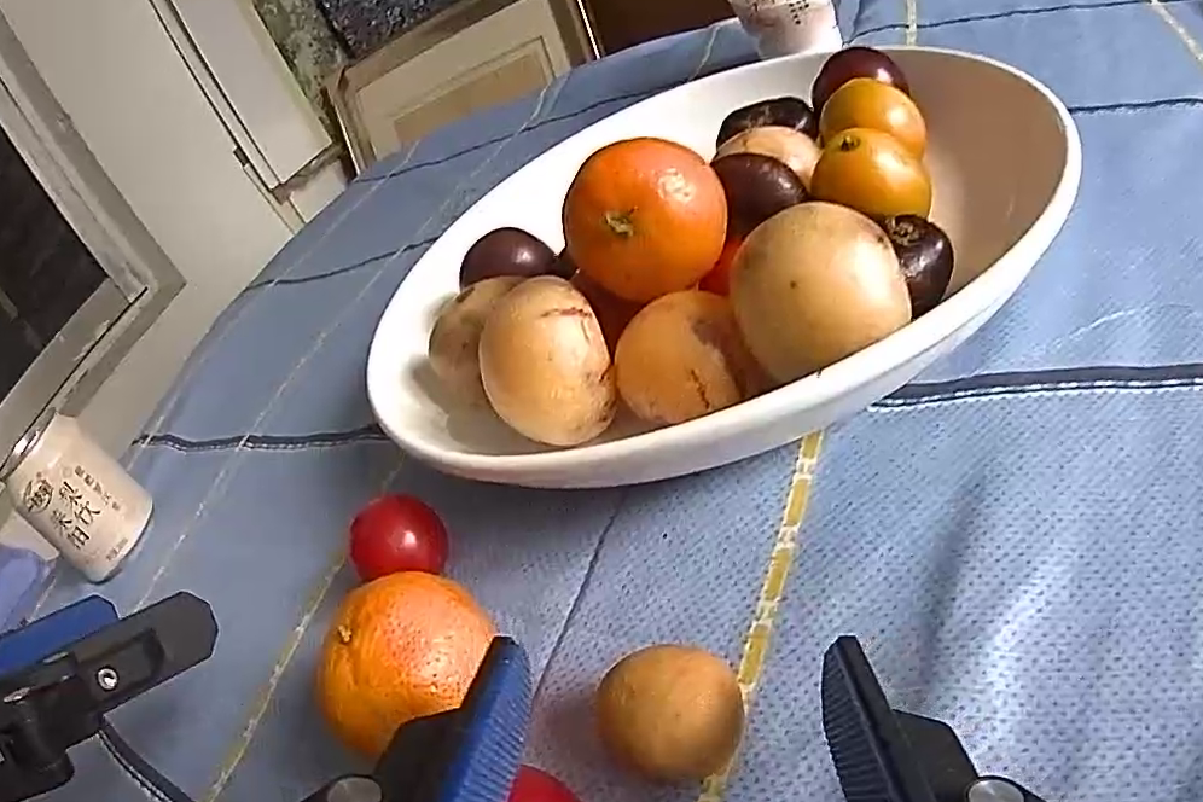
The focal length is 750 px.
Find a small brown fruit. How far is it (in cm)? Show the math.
Location: (672, 714)
Edges: (594, 714), (744, 714)
Apparent size = 744 − 594 = 150 px
Physical size ≈ 2.9 cm
Distance = focal length × physical size ÷ apparent size = 750 × 2.9 ÷ 150 = 14.5 cm
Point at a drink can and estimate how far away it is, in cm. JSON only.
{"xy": [83, 509], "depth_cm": 31.0}
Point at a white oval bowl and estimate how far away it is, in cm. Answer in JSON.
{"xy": [1020, 152], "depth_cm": 21.0}
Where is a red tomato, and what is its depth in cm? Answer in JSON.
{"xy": [397, 535], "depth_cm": 19.8}
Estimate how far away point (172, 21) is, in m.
1.06
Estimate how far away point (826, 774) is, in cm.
13.3
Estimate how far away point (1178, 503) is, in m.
0.14
